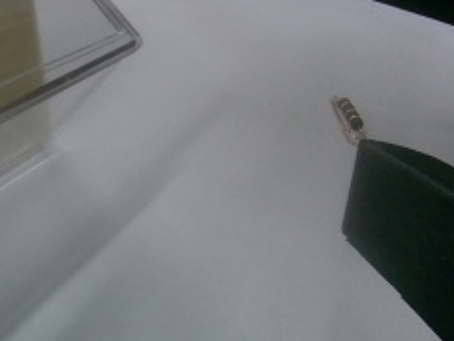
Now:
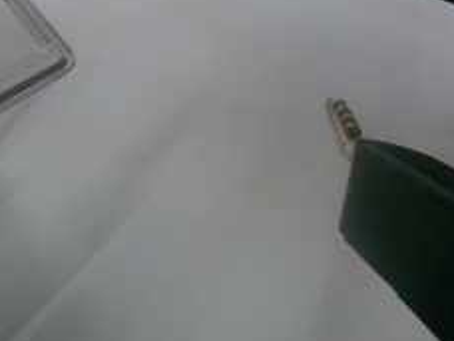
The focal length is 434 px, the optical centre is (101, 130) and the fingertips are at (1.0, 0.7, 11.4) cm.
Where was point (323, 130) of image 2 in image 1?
[330, 122]
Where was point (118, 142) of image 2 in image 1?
[157, 127]
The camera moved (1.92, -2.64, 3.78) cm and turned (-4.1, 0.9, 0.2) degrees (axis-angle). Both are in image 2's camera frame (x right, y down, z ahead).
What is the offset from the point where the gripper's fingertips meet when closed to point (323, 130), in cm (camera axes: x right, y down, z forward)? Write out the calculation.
In image 1: (330, 122)
Lens distortion: small
Without the rotation = (330, 122) rotated by (4.1, -0.9, -0.2) degrees = (322, 90)
Shift in y = 90 - 130 = -40 px
Pixels from centre = 90 - 130 = -40 px
Depth = (focal length × move down - pixels from centre × move ahead) / shift = (434 × (-2.64) - (-40) × 3.78) / (-40) = (-1145.76 - (-151.2)) / (-40) = -994.56 / (-40) = 24.9 cm
Right of the camera = (x - centre x) × depth / focal length = (323 - 101) × 24.9 / 434 = 12.7 cm
Down from the camera = (y - centre y) × depth / focal length = (130 - 130) × 24.9 / 434 = 0.0 cm
From the fingertips = (right, down, depth) - fingertips = (12.7, 0.0, 24.9) - (1.0, 0.7, 11.4) = (11.7, -0.7, 13.5) cm
Would closing now pinch that exact spot? no
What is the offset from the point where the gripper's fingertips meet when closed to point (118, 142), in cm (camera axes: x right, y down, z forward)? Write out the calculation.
In image 1: (157, 127)
Lens distortion: small
Without the rotation = (157, 127) rotated by (4.1, -0.9, -0.2) degrees = (150, 96)
Shift in y = 96 - 142 = -46 px
Pixels from centre = 96 - 130 = -34 px
Depth = (focal length × move down - pixels from centre × move ahead) / shift = (434 × (-2.64) - (-34) × 3.78) / (-46) = (-1145.76 - (-128.52)) / (-46) = -1017.24 / (-46) = 22.1 cm
Right of the camera = (x - centre x) × depth / focal length = (118 - 101) × 22.1 / 434 = 0.9 cm
Down from the camera = (y - centre y) × depth / focal length = (142 - 130) × 22.1 / 434 = 0.6 cm
From the fingertips = (right, down, depth) - fingertips = (0.9, 0.6, 22.1) - (1.0, 0.7, 11.4) = (-0.1, -0.1, 10.7) cm
Would closing now pinch that exact spot? no
